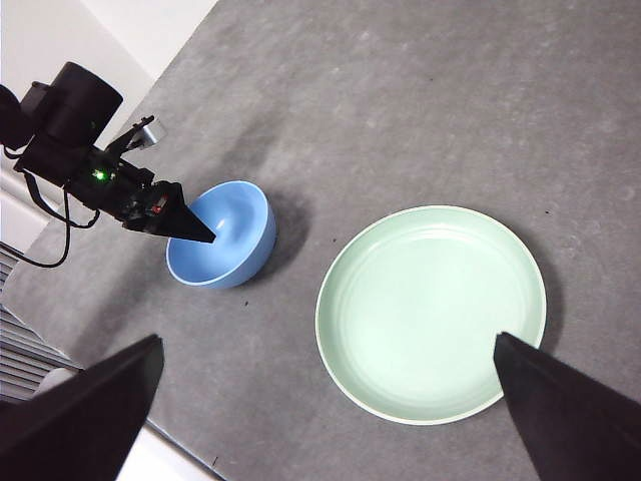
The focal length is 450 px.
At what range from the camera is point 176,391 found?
19.30 inches

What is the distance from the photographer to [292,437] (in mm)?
409

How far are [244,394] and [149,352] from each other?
36.2cm

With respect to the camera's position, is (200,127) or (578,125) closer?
(578,125)

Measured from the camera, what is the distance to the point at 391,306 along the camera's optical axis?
42.4 centimetres

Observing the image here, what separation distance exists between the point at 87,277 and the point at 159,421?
28.8 cm

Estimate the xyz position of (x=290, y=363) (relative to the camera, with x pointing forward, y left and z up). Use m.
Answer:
(0.447, 0.037, -0.123)

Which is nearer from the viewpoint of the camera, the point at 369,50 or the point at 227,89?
the point at 369,50

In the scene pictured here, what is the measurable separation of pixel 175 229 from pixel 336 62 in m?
0.35

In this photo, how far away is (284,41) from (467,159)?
435 mm

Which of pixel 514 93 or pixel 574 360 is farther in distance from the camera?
pixel 514 93

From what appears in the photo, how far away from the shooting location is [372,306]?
0.43m

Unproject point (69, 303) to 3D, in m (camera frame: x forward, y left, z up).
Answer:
(0.650, 0.371, -0.092)

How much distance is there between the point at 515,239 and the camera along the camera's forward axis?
15.14 inches

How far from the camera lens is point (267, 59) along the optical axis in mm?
755

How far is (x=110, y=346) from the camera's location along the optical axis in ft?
1.87

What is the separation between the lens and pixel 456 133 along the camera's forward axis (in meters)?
0.51

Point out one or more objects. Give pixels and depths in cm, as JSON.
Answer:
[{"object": "green plate", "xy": [431, 315], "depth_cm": 40.5}, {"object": "blue bowl", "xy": [226, 250], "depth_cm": 55.2}]
